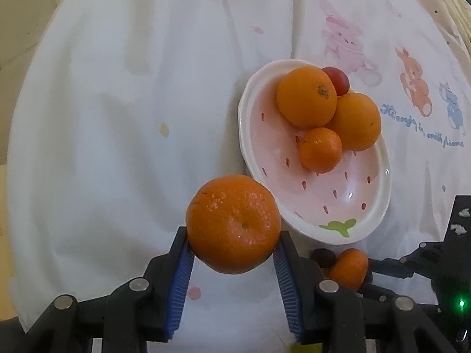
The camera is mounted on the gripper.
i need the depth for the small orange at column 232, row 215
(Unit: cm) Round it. 10 cm.
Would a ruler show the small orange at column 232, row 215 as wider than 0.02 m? Yes.
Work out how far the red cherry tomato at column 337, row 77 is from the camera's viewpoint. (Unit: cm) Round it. 25 cm.
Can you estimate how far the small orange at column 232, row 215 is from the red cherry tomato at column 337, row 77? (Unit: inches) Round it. 9 in.
